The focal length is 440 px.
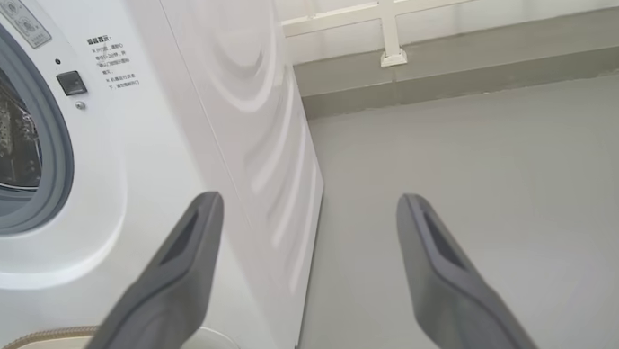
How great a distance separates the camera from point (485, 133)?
1.00 m

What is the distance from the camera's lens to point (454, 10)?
4.295ft

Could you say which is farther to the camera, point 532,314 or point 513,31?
point 513,31

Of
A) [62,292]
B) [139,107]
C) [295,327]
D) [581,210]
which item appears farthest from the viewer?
[581,210]

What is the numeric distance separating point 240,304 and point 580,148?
73.9cm

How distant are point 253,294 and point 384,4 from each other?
929 mm

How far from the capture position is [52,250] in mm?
541

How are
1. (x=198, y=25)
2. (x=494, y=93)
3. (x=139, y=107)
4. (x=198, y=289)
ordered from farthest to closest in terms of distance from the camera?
(x=494, y=93), (x=198, y=25), (x=139, y=107), (x=198, y=289)

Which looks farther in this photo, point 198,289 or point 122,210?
point 122,210

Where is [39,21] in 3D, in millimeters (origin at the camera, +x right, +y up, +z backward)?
(-232, 132, -368)

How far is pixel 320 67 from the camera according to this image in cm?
138.7

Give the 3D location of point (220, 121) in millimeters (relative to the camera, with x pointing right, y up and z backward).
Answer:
(-97, 57, -472)

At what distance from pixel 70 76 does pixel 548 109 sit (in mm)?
988

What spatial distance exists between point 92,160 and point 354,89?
0.86m

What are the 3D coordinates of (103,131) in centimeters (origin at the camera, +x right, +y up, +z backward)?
(-20.2, 4.2, -42.5)

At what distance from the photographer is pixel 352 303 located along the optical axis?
2.317 ft

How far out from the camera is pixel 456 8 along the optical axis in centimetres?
130.6

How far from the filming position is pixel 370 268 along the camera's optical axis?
756 millimetres

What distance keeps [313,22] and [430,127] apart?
46.3 centimetres

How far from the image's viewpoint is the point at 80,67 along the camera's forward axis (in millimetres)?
390

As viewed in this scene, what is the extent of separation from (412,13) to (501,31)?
0.853 feet

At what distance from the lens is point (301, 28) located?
4.195ft

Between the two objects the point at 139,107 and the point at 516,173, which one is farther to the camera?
the point at 516,173
